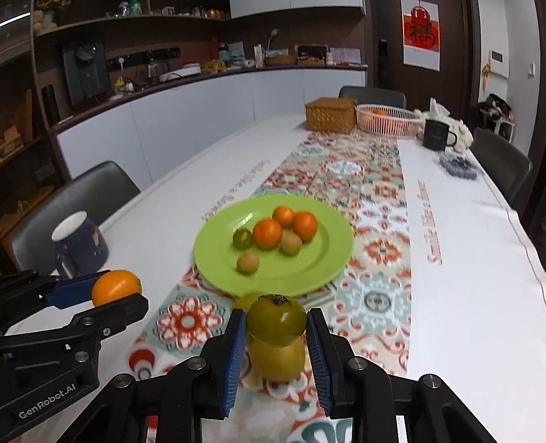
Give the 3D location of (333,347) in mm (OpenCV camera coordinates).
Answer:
(23, 48, 86)

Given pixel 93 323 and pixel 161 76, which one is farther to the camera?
pixel 161 76

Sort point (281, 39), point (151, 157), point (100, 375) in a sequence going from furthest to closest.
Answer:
point (281, 39) > point (151, 157) > point (100, 375)

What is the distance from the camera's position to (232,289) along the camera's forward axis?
27.9cm

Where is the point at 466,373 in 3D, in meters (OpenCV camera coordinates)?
(0.204, 0.152, 0.171)

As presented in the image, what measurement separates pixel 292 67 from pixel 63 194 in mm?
1814

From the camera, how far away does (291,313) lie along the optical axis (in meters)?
0.114

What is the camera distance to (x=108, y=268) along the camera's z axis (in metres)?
0.358

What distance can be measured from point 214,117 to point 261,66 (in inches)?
28.69

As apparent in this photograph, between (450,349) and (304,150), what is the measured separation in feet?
1.981

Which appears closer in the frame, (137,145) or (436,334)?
(436,334)

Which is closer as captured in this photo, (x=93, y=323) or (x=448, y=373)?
(x=93, y=323)

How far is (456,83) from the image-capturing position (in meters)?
1.554

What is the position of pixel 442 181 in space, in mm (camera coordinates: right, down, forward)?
(410, -109, 511)

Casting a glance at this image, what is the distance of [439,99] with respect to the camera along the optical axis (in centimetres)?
172.3

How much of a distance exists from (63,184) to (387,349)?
1.247 metres

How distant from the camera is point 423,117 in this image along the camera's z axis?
0.783 metres

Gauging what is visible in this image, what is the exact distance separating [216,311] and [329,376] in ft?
0.755

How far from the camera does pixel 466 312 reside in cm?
23.1

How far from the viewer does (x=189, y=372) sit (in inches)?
2.73

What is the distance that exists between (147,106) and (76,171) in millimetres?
483

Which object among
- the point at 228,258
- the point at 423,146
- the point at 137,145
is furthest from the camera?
the point at 137,145

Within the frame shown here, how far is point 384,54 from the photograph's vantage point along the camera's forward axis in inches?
67.35
